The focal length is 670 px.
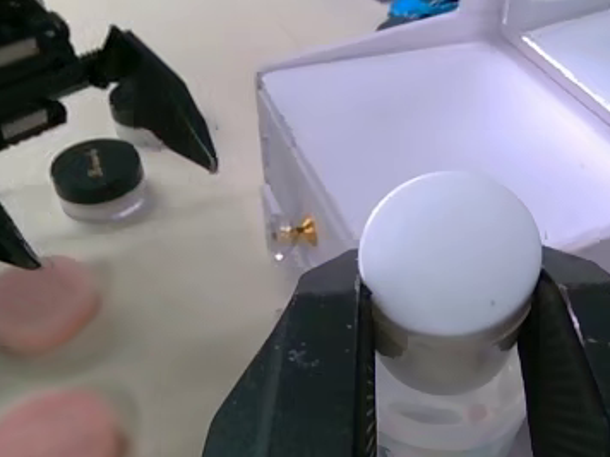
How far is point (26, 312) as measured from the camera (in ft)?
1.191

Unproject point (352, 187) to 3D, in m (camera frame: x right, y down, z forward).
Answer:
(0.018, -0.016, 0.253)

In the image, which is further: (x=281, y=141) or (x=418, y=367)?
(x=281, y=141)

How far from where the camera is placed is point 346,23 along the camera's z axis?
61.9cm

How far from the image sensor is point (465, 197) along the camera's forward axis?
8.7 cm

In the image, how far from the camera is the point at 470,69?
317 millimetres

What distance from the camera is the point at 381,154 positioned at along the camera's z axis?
0.268 metres

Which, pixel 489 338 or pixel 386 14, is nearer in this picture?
pixel 489 338

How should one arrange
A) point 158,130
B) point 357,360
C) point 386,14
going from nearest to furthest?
point 357,360
point 158,130
point 386,14

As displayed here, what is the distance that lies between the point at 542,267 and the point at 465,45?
0.910 ft

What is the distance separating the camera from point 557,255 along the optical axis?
85mm

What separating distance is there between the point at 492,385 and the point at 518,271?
0.024 meters

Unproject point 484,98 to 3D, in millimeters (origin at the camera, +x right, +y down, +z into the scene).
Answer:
(81, -59, 298)

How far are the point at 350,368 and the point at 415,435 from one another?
42 mm

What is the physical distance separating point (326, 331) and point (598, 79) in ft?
0.893

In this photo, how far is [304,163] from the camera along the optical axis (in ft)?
0.897

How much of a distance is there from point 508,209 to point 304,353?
0.034 meters

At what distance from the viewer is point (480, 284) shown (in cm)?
8.0

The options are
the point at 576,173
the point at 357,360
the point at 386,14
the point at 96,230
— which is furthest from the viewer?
the point at 386,14

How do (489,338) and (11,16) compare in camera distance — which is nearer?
(489,338)

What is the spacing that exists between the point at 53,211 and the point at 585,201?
326 mm

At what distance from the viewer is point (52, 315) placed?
0.363 meters

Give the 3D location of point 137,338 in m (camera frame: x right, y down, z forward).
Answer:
(-0.085, 0.056, 0.360)
